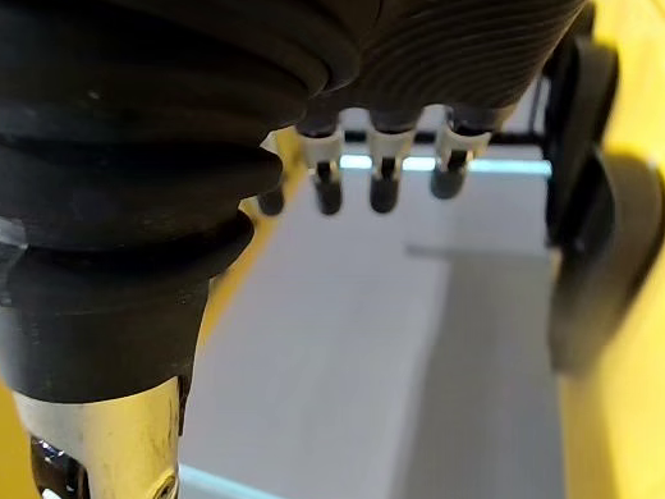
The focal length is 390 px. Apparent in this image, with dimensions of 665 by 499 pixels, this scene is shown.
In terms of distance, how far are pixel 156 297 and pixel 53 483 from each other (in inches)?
2.50

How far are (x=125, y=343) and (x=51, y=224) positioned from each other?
2.5cm

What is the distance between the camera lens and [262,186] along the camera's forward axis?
6.2 cm

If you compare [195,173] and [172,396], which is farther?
[172,396]

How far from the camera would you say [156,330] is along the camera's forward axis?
6.4 centimetres

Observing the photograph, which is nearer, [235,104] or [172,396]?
[235,104]

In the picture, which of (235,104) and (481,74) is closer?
(235,104)

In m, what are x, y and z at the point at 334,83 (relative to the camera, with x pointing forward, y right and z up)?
(0.066, 0.000, 0.028)

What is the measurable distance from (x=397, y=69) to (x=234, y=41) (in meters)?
0.042

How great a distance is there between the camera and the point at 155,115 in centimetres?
4.4

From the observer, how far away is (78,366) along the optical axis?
0.205 feet

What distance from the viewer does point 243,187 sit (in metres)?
0.058

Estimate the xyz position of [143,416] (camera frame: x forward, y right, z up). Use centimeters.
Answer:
(7.8, -3.8, -3.4)

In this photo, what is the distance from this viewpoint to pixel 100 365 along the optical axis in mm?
64

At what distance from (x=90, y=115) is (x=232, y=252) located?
1.11 inches

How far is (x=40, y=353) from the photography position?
5.8 cm

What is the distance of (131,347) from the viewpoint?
0.063 meters

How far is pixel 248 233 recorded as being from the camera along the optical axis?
0.219 ft

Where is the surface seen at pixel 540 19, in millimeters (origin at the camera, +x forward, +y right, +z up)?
(68, 36, 40)
